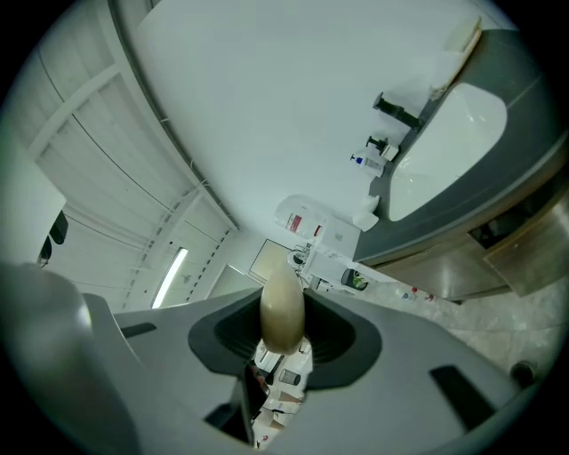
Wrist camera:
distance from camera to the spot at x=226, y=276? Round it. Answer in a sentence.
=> The range from the camera to the spot at x=226, y=276 is 341 centimetres.
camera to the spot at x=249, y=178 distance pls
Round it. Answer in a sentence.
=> The distance from the camera to the spot at x=249, y=178 is 128 centimetres.
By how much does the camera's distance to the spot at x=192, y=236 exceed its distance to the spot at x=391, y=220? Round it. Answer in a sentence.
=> Seen from the camera, the spot at x=192, y=236 lies further off than the spot at x=391, y=220 by about 208 centimetres.
